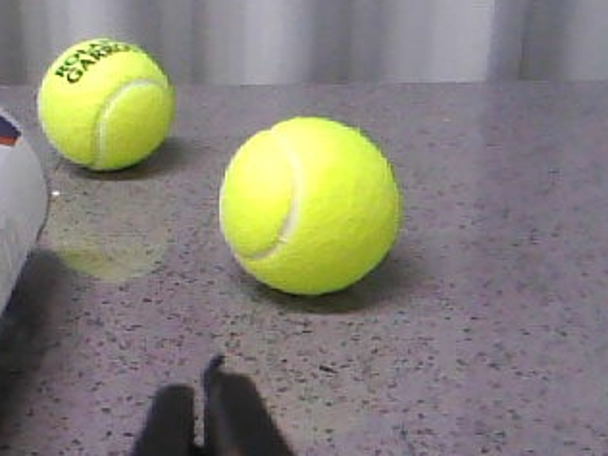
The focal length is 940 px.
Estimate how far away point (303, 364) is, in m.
0.299
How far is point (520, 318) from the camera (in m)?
0.326
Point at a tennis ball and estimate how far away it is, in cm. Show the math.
Location: (312, 202)
Endpoints: (220, 205), (401, 205)
Size in the image = 401 - 220 = 181 px
True size: about 6.4 cm
Distance from the camera = focal length * true size / size in the image = 940 * 6.4 / 181 = 33.2 cm
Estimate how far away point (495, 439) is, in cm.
26.2
